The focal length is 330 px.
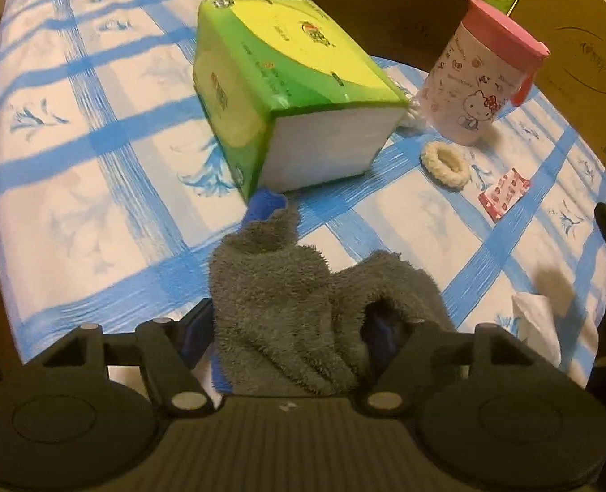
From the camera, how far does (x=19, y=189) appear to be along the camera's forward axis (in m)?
0.161

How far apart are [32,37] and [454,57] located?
45.4cm

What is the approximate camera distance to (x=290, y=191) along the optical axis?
0.728ft

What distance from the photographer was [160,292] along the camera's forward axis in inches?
6.67

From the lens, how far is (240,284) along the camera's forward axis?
5.56 inches

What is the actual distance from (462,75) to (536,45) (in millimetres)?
89

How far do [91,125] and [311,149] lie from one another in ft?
0.549

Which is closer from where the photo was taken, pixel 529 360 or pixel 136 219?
pixel 529 360

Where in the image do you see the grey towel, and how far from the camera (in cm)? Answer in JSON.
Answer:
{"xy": [283, 312], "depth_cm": 13.7}

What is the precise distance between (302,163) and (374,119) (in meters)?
0.050

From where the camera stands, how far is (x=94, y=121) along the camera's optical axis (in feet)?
0.669

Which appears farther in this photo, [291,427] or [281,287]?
[281,287]

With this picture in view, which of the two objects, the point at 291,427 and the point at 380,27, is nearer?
the point at 291,427

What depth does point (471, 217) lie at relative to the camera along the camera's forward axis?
26.3 centimetres

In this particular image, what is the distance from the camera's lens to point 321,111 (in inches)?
6.19

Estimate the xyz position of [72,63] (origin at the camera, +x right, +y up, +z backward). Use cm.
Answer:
(-21.7, 16.9, -22.4)

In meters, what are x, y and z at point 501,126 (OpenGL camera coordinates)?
(0.264, 0.152, -0.364)

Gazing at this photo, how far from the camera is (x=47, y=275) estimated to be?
0.490 ft

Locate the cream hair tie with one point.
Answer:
(445, 162)

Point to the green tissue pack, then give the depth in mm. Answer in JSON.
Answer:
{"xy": [291, 88], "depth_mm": 151}
